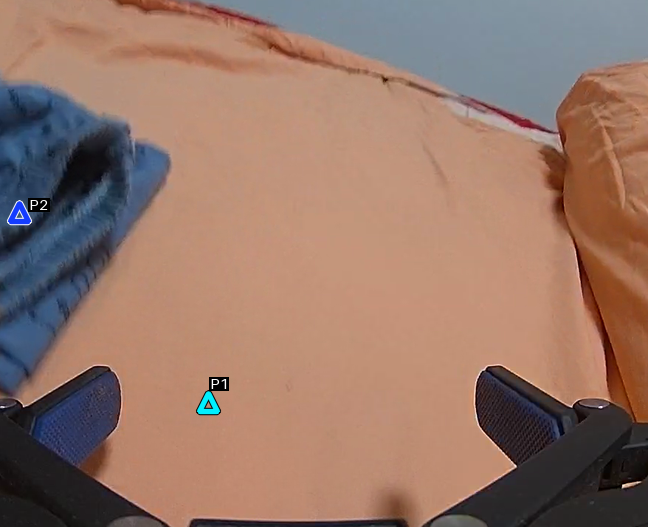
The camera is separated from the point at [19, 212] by 7.5 in.
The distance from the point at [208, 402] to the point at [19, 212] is 4.1 in.
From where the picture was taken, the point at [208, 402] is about 7.5 in away.
